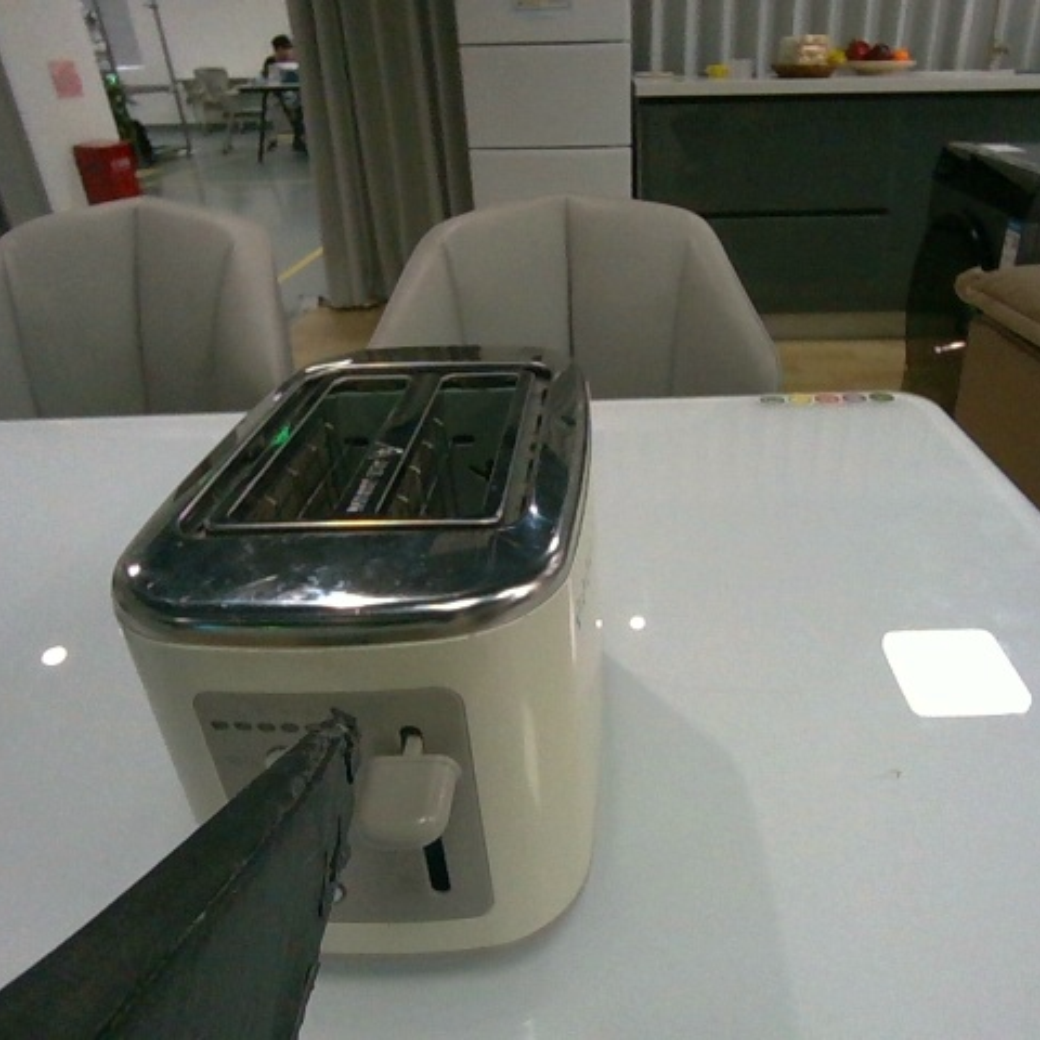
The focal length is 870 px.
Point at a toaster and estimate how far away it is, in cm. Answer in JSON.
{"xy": [373, 557], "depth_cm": 26.7}
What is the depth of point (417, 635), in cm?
25.1
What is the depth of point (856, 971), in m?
0.350
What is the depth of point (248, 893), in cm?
7.5
